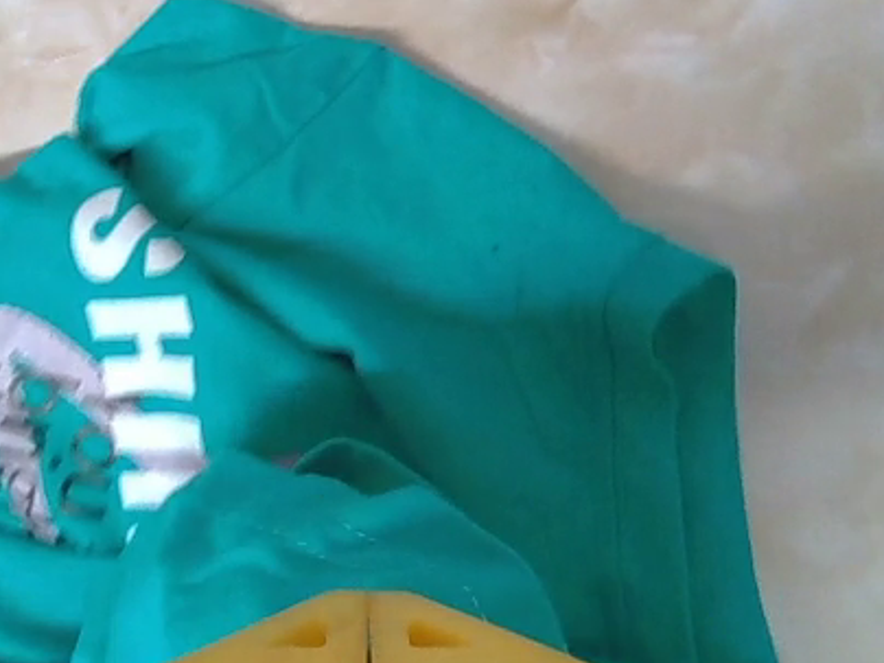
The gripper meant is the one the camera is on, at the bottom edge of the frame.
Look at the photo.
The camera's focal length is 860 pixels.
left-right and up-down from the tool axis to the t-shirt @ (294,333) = 0.018m to the left, then 0.035m down
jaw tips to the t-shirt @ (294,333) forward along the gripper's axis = 0.140m
